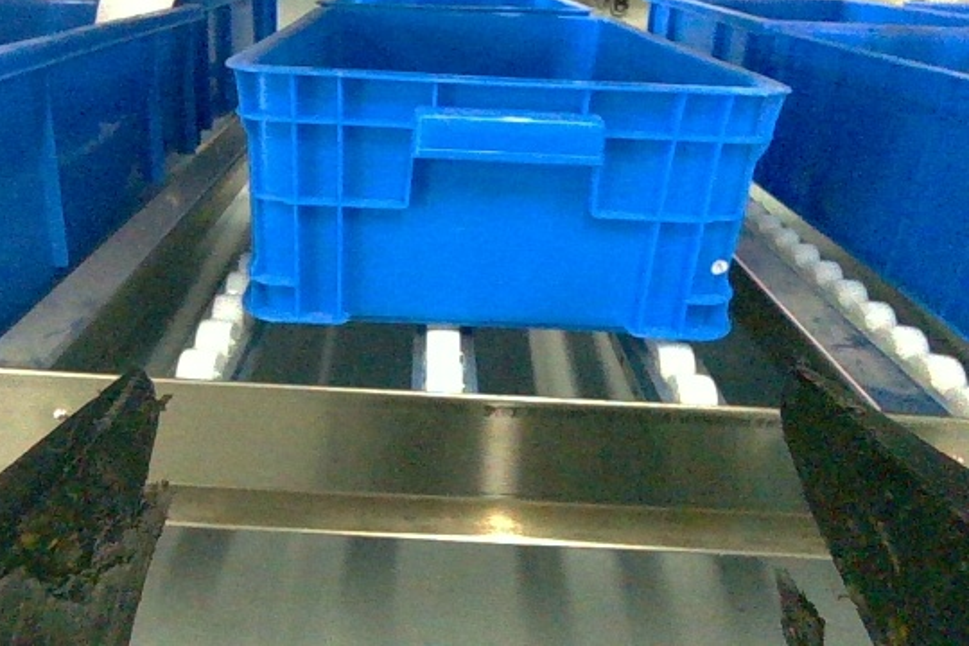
how much distance between gripper fingers and the crate
315 mm
